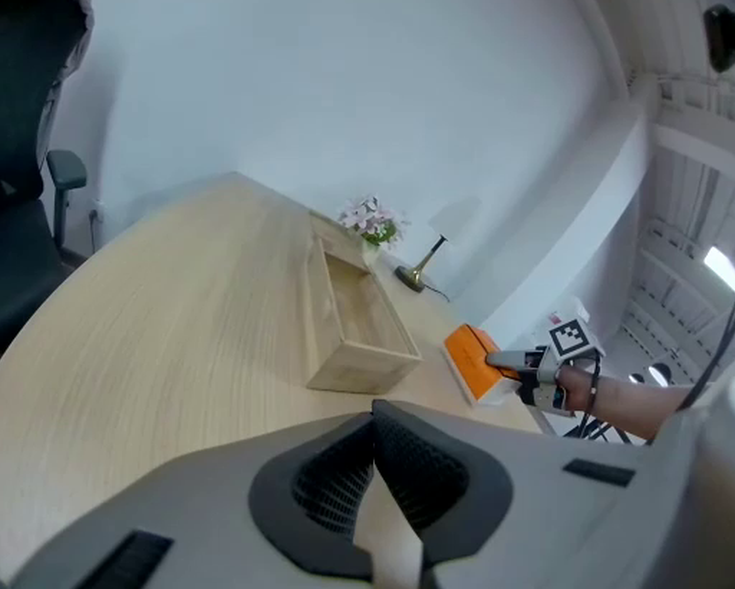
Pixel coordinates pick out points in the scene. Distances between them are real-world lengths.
Please determine how far apart point (478,118) and point (371,270) are. -> Approximately 0.926 m.
How far away from the viewer does point (478,118) sit? -> Roughly 0.725 m.
what depth is point (371,270) at -> Point (371,270) sits about 0.396 m away.
Measure how far point (283,418) and point (434,282) are from each other. -> roughly 1.118 m
How much depth separates point (283,418) from point (336,171)? -> 0.570 m.
